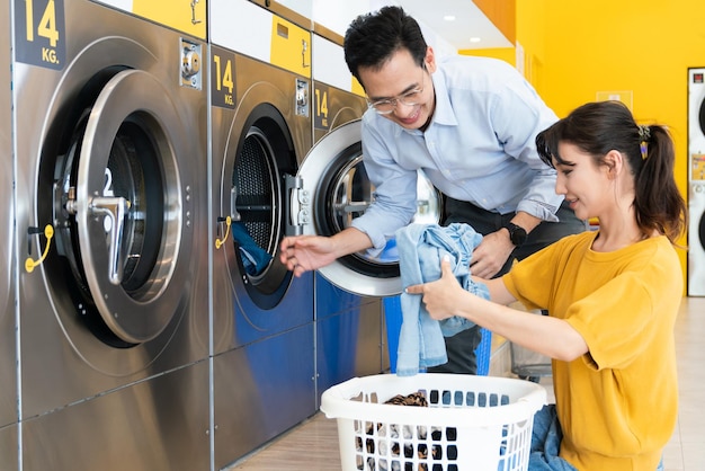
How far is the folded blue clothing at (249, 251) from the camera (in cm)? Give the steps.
Edge pixels: (231, 222), (268, 265)
Actual size ≈ 19.2 cm
Size in the image = √((268 − 231)² + (265 − 222)²) = 57 px
Focal length ≈ 860 px
Distance = focal length × actual size ÷ size in the image = 860 × 19.2 ÷ 57 = 289.7 cm
